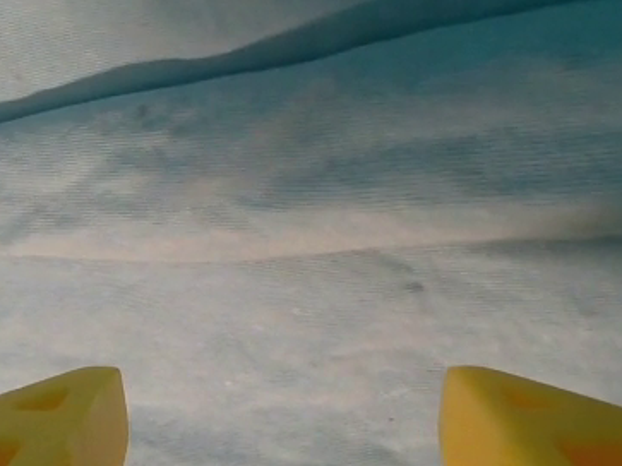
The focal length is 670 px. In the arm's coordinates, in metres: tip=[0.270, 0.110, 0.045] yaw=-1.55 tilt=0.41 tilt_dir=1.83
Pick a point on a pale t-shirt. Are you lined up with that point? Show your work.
Pale t-shirt: at (269, 161)
Going straight down, the gripper lands at: (350, 262)
Offset right in the image ≈ -0.014 m
Offset up in the image ≈ 0.019 m
Image right, in the arm's axes = (cos(yaw), sin(yaw)) = (cos(-1.55), sin(-1.55)) = (0.021, -1.000)
Image up, in the arm's axes = (-sin(yaw), cos(yaw)) = (1.000, 0.021)
Move = offset right × image right + offset up × image up = -0.014 × (0.021, -1.000) + 0.019 × (1.000, 0.021) = (0.019, 0.014) m
Target = tip + move = (0.270, 0.110) + (0.019, 0.014) = (0.289, 0.124) m
Distance to move = √(0.019² + 0.014²) = 0.024 m
Lined up (within 0.02 m)? 0.024 ≥ 0.02, so no
